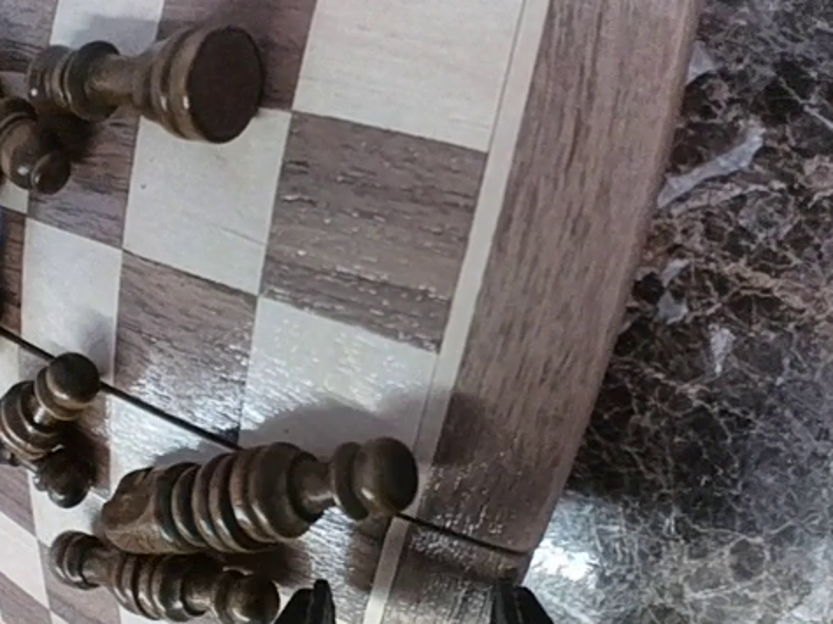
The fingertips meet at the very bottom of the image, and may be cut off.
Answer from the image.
Q: Which ways, and how much each, should the gripper shift so its fingertips land on the pawn at (193,85)? [inches] Digits only. Positive means right and up and forward.
A: (-1.2, +3.3, +0.7)
